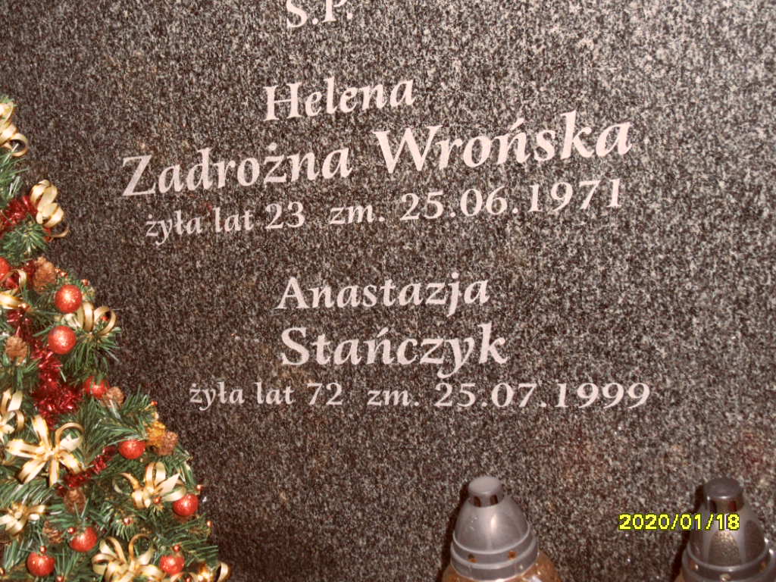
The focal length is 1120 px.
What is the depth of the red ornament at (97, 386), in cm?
115.0
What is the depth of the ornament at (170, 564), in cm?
116.0
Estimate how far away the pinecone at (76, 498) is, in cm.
111.0
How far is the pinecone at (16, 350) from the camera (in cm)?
109.0
